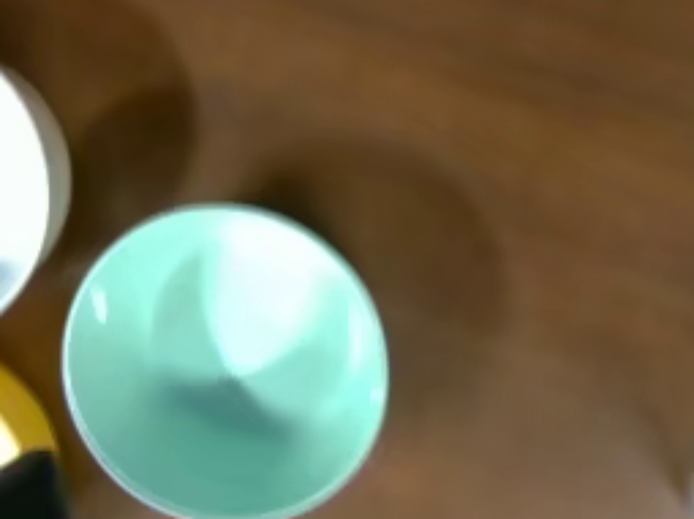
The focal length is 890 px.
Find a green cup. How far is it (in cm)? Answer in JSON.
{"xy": [227, 343], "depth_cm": 36.7}
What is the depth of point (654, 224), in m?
0.355
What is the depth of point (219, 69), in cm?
35.8
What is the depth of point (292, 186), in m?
0.361
